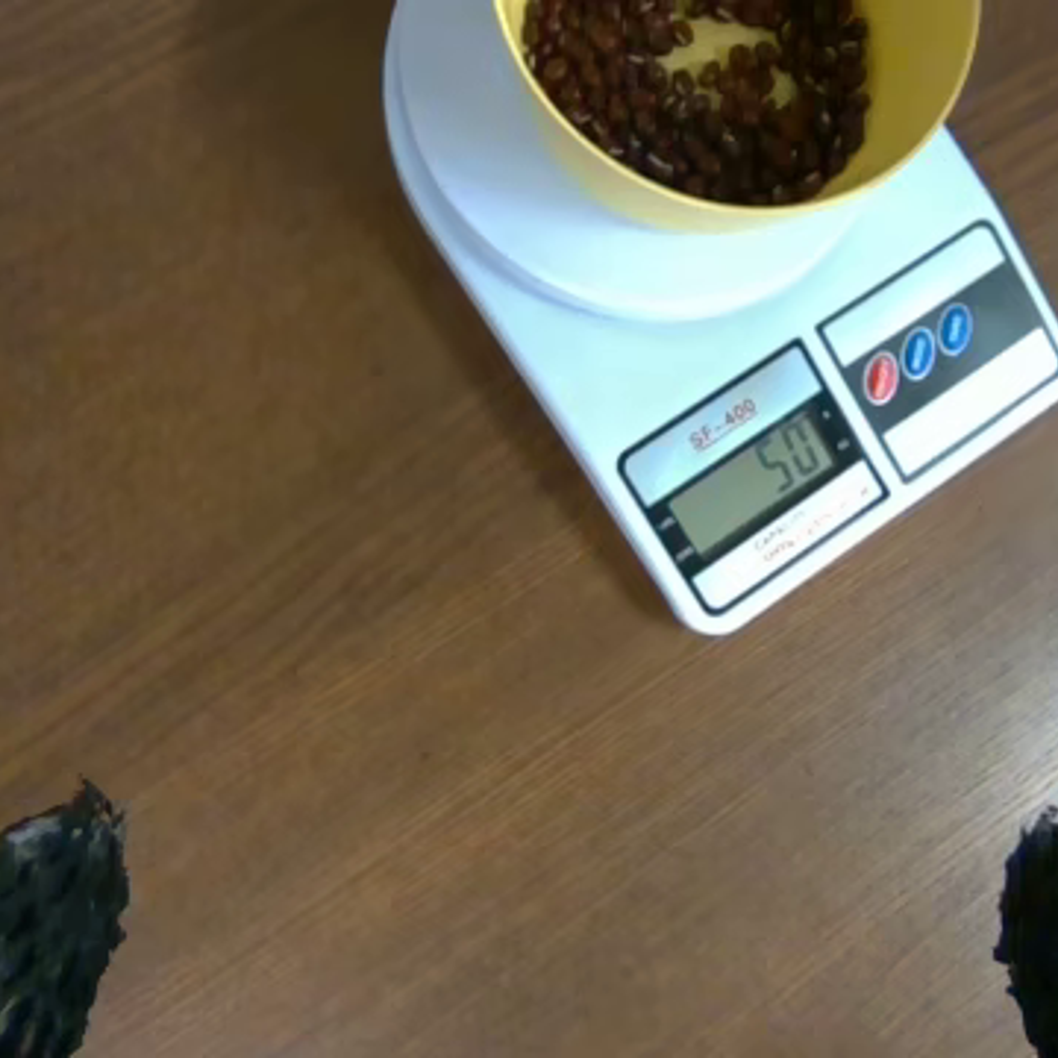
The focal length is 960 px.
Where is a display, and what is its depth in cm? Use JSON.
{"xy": [771, 471], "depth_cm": 28.3}
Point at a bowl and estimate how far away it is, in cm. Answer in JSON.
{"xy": [921, 42], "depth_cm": 23.9}
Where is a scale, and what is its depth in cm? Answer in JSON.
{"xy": [786, 368], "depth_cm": 28.3}
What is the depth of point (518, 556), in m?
0.29
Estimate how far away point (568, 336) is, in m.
0.27
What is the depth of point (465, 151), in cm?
25.9
